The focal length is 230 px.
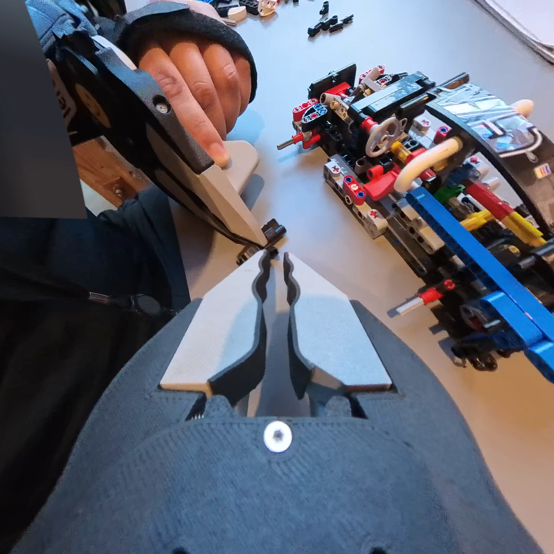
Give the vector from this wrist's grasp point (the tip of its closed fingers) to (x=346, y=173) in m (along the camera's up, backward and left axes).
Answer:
(0.066, -0.028, -0.055)

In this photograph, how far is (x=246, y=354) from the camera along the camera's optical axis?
0.236 ft

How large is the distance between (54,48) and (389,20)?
1.061ft

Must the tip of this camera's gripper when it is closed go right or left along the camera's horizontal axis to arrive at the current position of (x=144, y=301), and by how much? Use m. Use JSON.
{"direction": "left", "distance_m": 0.118}

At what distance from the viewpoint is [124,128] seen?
0.15m

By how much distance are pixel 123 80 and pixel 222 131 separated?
0.231ft

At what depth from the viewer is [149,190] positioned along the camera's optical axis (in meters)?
0.39

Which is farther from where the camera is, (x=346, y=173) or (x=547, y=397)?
(x=346, y=173)

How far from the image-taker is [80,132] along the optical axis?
0.17 meters

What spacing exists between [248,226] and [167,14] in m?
0.13

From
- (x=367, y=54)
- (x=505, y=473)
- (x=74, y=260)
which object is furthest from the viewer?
(x=367, y=54)

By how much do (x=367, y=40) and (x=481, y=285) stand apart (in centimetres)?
29.5

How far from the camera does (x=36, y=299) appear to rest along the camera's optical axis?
0.17 metres

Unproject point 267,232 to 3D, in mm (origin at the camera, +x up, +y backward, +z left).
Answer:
(34, -177, 7)

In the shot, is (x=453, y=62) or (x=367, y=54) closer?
(x=453, y=62)

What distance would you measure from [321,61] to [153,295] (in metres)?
0.31

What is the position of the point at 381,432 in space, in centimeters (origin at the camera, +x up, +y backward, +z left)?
(-3.4, -5.1, -2.3)

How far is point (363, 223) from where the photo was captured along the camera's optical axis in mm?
178

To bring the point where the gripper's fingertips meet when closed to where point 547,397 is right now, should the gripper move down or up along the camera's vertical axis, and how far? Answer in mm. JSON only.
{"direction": "down", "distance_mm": 78}

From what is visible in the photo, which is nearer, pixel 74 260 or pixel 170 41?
pixel 170 41

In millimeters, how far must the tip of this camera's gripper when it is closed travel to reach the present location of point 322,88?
156

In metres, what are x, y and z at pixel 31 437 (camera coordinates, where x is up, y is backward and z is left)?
(-0.108, -0.157, 0.165)

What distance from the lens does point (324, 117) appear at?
7.47 inches

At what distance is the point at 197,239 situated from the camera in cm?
19.9

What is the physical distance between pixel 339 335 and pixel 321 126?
0.19 metres

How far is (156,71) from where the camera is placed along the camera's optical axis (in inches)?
5.47

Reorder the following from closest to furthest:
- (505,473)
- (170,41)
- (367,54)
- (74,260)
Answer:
(505,473) → (170,41) → (74,260) → (367,54)
